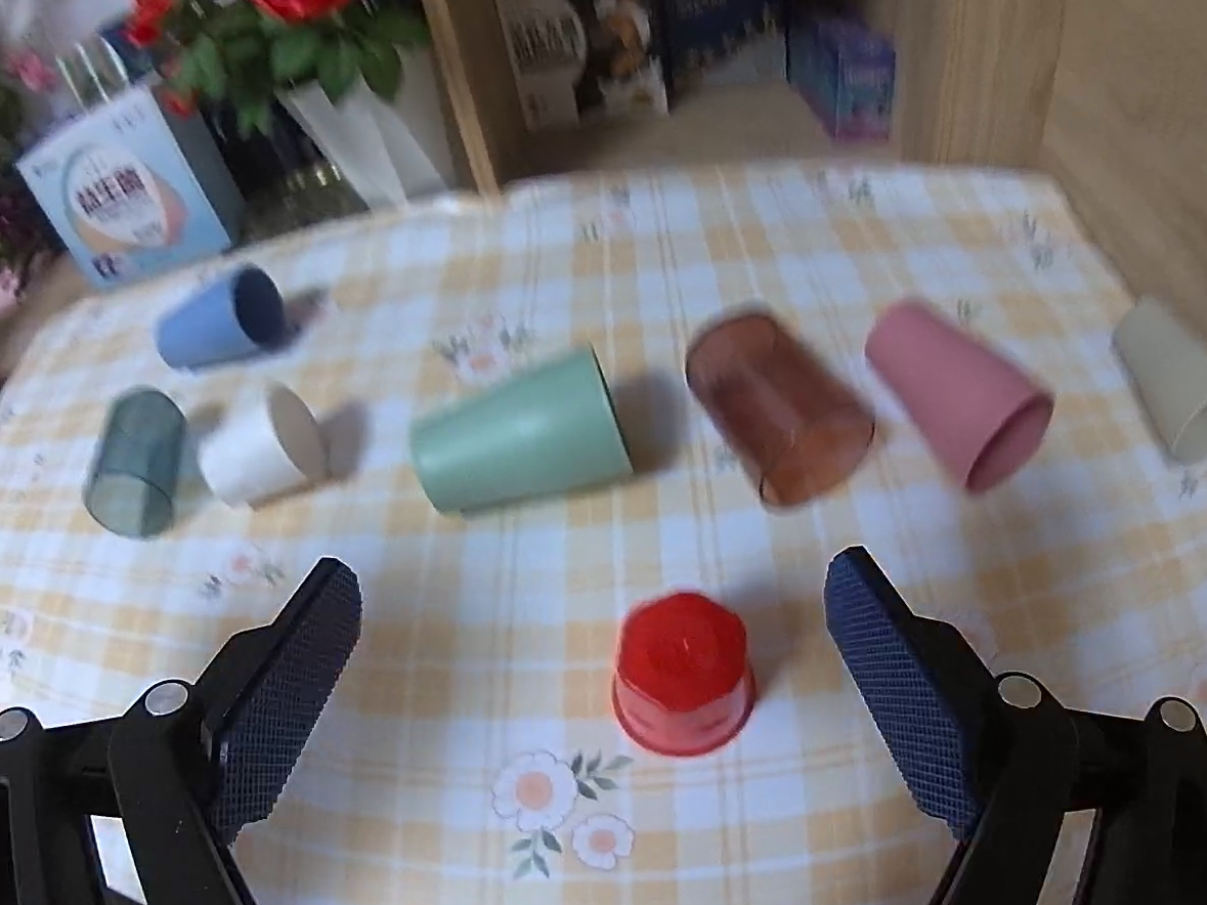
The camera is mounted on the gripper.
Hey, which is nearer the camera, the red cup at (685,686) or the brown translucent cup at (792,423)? the red cup
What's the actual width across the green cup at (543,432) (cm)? about 6.1 cm
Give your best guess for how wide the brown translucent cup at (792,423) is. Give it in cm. about 6.3 cm
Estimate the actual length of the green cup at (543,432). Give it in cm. about 10.6 cm
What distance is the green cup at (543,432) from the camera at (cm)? about 30.9 cm
